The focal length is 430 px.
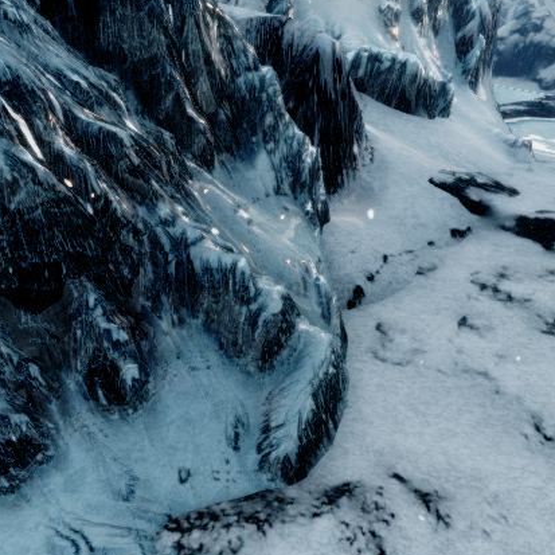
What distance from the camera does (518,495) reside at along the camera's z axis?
380cm

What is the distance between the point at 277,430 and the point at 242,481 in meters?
0.51

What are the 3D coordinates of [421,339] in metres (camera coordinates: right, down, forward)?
(1.99, 0.85, 5.70)

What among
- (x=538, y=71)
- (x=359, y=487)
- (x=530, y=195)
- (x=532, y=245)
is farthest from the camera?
(x=538, y=71)

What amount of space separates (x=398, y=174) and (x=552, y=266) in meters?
3.80

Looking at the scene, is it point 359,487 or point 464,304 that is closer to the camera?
point 359,487

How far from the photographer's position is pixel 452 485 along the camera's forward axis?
3866mm

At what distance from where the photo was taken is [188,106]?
562cm

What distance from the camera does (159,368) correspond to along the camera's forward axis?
3.92 meters

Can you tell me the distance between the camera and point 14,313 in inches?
133

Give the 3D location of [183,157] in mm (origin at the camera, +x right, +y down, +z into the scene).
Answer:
(-1062, -1377, 5192)

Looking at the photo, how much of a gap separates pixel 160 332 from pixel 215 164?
275 cm

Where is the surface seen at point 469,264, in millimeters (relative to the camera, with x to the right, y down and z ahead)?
(3487, -235, 7464)

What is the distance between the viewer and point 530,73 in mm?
39045

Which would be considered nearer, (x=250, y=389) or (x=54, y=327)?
(x=54, y=327)

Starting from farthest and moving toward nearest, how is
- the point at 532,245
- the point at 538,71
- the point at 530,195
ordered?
1. the point at 538,71
2. the point at 530,195
3. the point at 532,245

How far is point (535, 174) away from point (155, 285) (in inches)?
496

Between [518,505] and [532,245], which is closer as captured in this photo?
[518,505]

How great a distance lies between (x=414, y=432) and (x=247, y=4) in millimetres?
12060

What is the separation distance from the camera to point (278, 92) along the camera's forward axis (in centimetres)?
655

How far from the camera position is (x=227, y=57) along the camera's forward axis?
630 centimetres

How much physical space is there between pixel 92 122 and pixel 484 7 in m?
20.1

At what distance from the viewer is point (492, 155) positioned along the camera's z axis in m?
12.9
